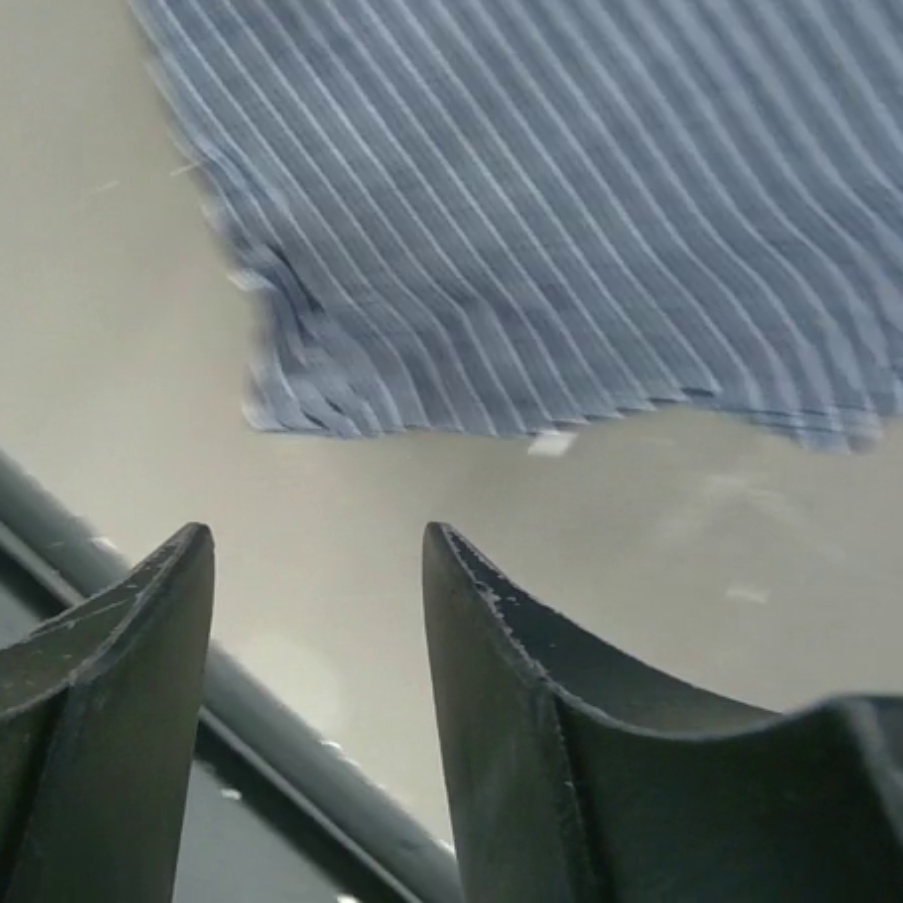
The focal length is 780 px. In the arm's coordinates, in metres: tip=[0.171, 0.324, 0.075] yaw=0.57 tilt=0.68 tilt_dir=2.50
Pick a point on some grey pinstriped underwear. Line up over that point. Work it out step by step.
Grey pinstriped underwear: pixel (532, 189)
Going straight down, the gripper lands at: (387, 452)
Offset right in the picture ≈ 0.034 m
Offset up in the picture ≈ 0.068 m
Picture right, in the arm's axes = (cos(yaw), sin(yaw)) = (cos(0.57), sin(0.57)) = (0.842, 0.540)
Picture up, in the arm's axes = (-sin(yaw), cos(yaw)) = (-0.540, 0.842)
Move = offset right × picture right + offset up × picture up = 0.034 × (0.842, 0.540) + 0.068 × (-0.540, 0.842) = (-0.008, 0.076) m
New position = tip + move = (0.171, 0.324) + (-0.008, 0.076) = (0.163, 0.400) m
Distance to move = √((-0.008)² + 0.076²) = 0.076 m
Lined up already (within 0.02 m)? 0.076 ≥ 0.02, so no
